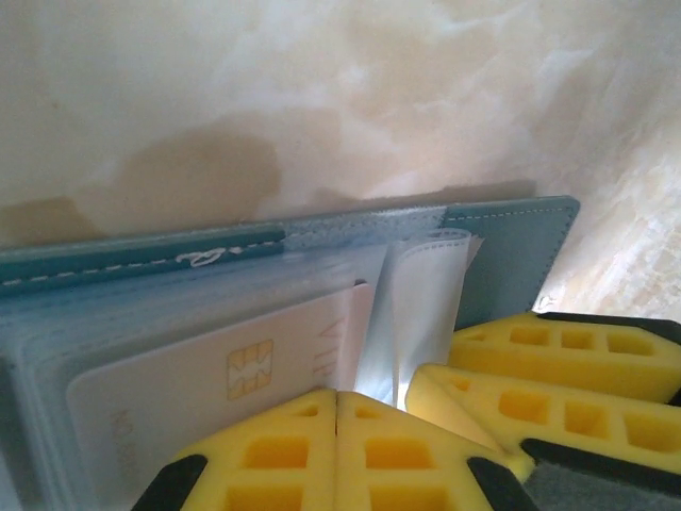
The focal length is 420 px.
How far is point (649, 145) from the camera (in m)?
0.16
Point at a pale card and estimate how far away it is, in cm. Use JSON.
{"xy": [213, 389], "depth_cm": 6.9}
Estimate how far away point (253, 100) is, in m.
0.06
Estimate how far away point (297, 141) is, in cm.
7.0
